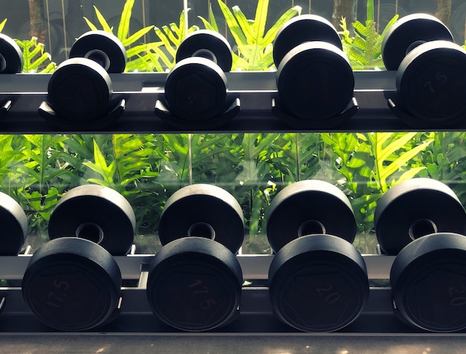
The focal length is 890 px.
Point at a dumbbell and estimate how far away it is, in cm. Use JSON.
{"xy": [314, 258], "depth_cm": 151.4}
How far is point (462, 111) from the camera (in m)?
1.509
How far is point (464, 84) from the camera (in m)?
1.482
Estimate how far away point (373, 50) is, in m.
2.108
